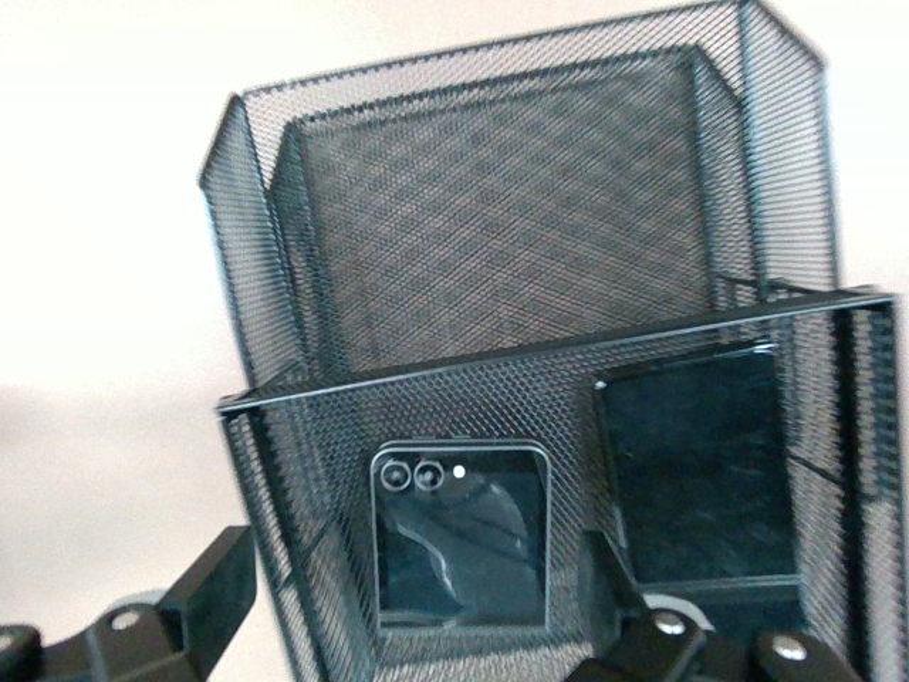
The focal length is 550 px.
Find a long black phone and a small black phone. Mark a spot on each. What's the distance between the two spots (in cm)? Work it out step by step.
Long black phone: pixel (699, 462), depth ≈ 21.6 cm
Small black phone: pixel (459, 533), depth ≈ 22.3 cm
Difference across the image ≈ 9.9 cm
Depth difference = 22.3 - 21.6 = 0.7 cm
Distance = sqrt(difference across the image^2 + depth difference^2) = sqrt(9.9^2 + 0.7^2) = 9.9 cm
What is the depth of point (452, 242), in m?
0.339
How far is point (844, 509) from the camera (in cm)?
23.0
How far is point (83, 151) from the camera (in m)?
0.341
